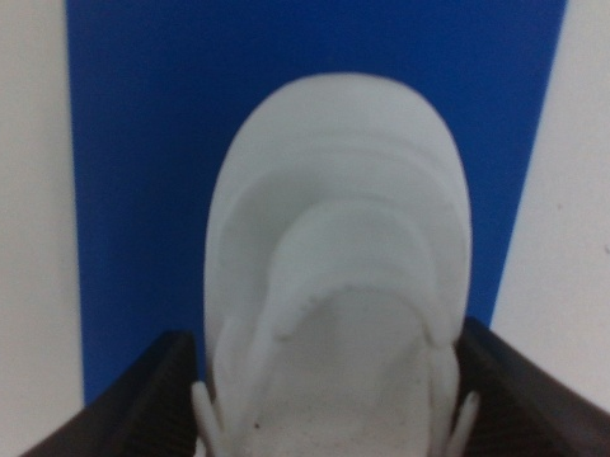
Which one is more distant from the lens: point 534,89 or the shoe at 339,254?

point 534,89

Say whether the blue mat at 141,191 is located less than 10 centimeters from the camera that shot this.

no

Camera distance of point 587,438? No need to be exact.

about 7 centimeters

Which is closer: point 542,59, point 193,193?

point 542,59

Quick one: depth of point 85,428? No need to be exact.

about 8 centimeters

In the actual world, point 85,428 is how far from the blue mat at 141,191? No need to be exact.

about 9 centimeters

